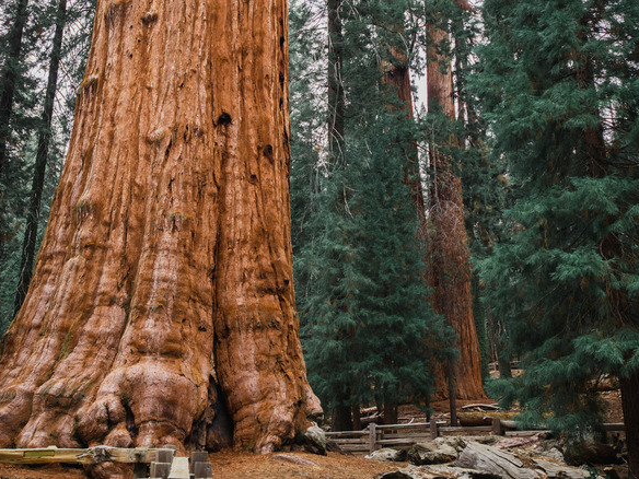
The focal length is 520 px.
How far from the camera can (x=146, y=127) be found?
6.06 m

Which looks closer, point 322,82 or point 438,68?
point 322,82

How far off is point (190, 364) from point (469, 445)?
4.79 meters

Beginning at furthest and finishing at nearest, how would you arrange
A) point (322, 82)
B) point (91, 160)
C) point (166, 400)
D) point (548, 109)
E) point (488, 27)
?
point (322, 82) > point (488, 27) > point (548, 109) > point (91, 160) > point (166, 400)

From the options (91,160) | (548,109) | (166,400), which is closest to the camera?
(166,400)

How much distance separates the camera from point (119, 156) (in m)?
5.92

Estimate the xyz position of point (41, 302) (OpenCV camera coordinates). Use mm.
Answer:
(-3004, 679, 5534)

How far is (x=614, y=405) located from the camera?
1546cm

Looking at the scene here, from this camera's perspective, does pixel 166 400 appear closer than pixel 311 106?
Yes

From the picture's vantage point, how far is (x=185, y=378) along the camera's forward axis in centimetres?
498

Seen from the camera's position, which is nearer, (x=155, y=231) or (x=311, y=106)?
(x=155, y=231)

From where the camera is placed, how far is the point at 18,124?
14770 mm

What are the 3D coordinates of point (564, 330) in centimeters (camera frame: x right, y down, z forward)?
(429, 161, 942)

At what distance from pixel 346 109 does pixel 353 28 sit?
2563 mm

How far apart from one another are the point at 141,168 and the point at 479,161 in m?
15.8

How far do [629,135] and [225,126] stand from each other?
6742 mm

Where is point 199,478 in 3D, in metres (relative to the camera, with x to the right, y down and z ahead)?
(-0.79, 1.58, 3.43)

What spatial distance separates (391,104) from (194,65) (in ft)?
37.1

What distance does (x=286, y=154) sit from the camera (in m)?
7.44

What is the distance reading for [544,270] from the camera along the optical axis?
943cm

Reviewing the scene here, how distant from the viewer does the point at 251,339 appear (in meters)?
5.84

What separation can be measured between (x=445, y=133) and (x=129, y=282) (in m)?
13.2

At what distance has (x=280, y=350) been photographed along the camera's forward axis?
596 cm
